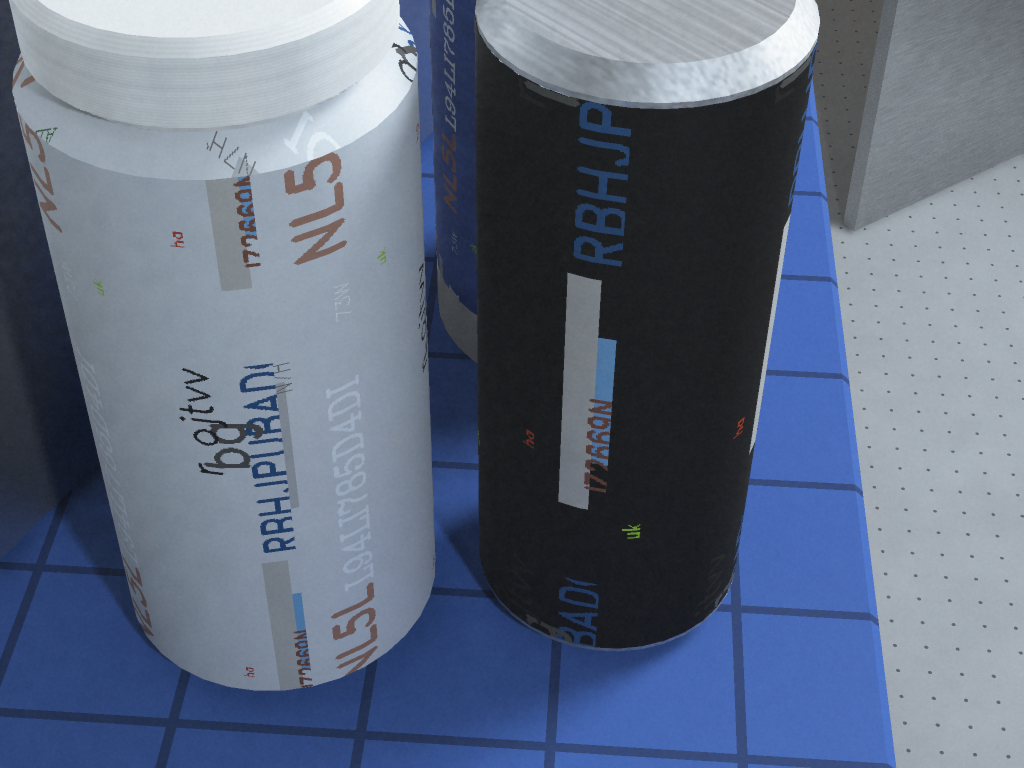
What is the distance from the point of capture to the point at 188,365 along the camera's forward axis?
0.25 meters

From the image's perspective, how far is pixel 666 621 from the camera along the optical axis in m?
0.31

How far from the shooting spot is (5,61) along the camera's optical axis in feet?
0.94

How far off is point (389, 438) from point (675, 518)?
55mm

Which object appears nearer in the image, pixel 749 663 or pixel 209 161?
pixel 209 161

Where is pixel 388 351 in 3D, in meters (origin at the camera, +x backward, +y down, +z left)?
(-0.267, -0.005, 0.020)

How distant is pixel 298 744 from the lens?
30.6 centimetres

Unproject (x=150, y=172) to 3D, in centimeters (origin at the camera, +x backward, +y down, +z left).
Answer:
(-22.7, -3.0, 5.1)

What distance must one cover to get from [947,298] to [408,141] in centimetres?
117.2

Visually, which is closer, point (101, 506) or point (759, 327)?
point (759, 327)

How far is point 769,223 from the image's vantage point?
25.8cm

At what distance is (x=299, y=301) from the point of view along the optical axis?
0.25 m

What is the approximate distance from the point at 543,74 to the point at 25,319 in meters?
0.13

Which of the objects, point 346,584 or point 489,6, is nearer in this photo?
point 489,6

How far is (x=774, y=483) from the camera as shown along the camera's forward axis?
35.6 cm

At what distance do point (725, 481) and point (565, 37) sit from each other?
0.313 ft

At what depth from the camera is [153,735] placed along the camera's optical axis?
30.7 cm

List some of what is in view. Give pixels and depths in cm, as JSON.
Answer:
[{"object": "can", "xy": [627, 297], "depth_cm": 25.6}]
